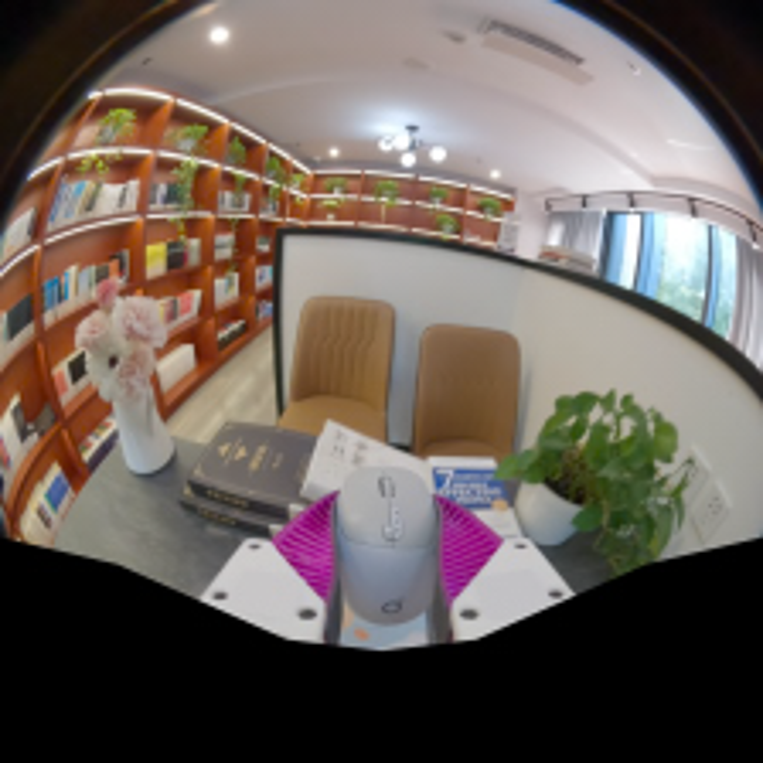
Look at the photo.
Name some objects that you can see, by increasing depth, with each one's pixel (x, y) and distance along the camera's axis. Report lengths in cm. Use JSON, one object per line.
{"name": "pink flower", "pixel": [137, 318], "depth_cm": 28.9}
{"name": "pink flower", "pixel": [134, 369], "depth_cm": 32.1}
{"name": "white vase", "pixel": [546, 516], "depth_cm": 36.8}
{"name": "black hardcover book", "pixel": [257, 522], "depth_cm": 37.2}
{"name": "white vase", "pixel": [144, 441], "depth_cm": 40.7}
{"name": "black hardcover book", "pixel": [250, 464], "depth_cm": 42.7}
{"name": "brown leather chair", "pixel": [468, 379], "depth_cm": 102.9}
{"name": "brown leather chair", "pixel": [342, 349], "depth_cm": 124.5}
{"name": "green potted plant", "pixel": [236, 151], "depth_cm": 174.4}
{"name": "ceiling light fixture", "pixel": [407, 141], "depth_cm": 185.3}
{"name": "gray curtain", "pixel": [570, 229], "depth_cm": 308.5}
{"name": "green potted plant", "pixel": [492, 206], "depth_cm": 378.5}
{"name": "green potted plant", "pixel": [437, 195], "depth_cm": 381.8}
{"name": "green potted plant", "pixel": [386, 192], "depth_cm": 383.3}
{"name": "green potted plant", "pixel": [444, 223], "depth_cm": 398.9}

